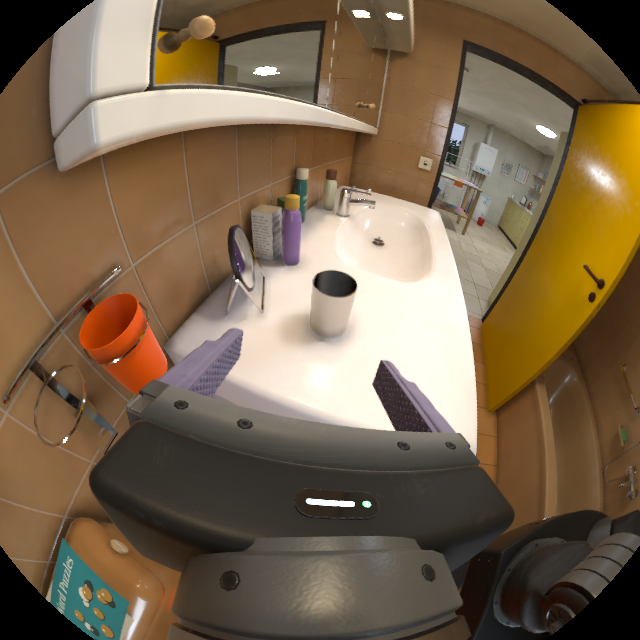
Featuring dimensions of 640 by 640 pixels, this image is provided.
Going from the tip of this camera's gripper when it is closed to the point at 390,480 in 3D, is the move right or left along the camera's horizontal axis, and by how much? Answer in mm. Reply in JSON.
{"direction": "right", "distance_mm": 26}

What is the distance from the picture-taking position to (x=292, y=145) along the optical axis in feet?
1.925

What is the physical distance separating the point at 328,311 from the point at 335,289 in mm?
74

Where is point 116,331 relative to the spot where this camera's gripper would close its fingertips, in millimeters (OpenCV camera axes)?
(-280, -15, 63)

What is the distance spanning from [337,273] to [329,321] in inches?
3.50

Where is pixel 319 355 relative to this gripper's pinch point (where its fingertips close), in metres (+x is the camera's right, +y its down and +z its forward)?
(0.007, 0.031, 0.226)

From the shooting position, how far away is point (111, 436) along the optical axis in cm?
19.8

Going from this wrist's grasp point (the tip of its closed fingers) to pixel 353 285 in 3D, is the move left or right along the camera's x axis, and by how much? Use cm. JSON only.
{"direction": "right", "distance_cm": 6.6}

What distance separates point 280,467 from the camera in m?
0.048

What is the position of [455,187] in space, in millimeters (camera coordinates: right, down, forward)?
(2923, -2859, 3944)

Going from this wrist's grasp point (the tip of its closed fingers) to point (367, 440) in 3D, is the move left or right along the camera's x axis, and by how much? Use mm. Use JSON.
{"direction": "right", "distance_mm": 22}

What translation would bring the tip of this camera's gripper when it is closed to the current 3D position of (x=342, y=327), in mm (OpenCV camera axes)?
(49, -17, 245)

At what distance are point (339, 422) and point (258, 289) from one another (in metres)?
0.335

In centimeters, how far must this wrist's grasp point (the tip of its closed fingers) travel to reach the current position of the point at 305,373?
20.7

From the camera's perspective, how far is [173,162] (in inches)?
10.51

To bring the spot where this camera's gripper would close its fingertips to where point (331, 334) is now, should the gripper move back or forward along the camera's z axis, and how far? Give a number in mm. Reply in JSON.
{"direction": "forward", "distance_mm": 248}

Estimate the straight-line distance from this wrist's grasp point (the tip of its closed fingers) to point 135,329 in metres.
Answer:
0.199

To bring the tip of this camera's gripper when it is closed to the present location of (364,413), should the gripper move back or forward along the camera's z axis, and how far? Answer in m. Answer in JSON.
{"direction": "forward", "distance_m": 0.156}

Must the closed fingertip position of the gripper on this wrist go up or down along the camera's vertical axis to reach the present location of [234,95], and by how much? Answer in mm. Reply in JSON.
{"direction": "up", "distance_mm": 292}

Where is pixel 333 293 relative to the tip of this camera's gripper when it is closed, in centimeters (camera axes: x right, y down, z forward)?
(3.4, -8.2, 27.1)
